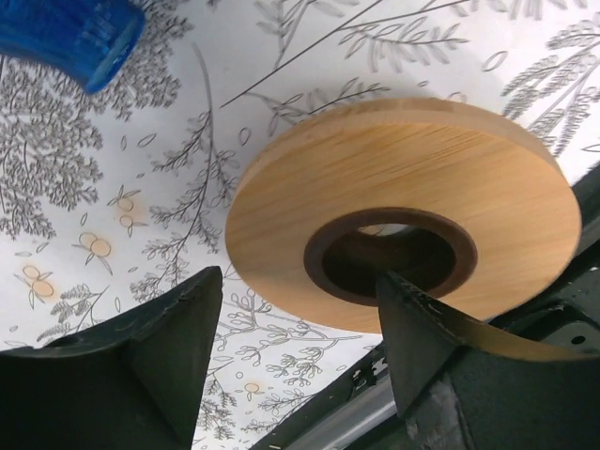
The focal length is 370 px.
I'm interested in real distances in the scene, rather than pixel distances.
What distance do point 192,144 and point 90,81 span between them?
43 millimetres

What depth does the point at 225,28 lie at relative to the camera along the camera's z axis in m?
0.12

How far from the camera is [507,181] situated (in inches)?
4.08

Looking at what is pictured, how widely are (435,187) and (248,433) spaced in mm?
231

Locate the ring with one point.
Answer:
[310, 188]

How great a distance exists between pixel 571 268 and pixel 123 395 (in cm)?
19.1

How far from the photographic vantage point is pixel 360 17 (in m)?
0.12

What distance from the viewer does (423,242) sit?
147mm

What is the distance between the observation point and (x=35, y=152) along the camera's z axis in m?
0.15

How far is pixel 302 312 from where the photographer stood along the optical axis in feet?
0.53

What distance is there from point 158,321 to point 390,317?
0.07 m

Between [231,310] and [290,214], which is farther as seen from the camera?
[231,310]

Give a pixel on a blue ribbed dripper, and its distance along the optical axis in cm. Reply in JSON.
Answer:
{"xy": [66, 34], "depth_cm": 9.8}

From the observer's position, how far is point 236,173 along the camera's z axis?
0.493 ft

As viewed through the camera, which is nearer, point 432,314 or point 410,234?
point 432,314

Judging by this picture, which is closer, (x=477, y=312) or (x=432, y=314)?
(x=432, y=314)

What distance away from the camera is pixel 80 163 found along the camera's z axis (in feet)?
0.49

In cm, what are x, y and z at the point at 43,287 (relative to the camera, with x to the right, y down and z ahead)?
(-13.3, 3.2, 18.9)

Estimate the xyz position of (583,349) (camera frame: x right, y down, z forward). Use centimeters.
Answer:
(14.8, 6.5, 18.7)
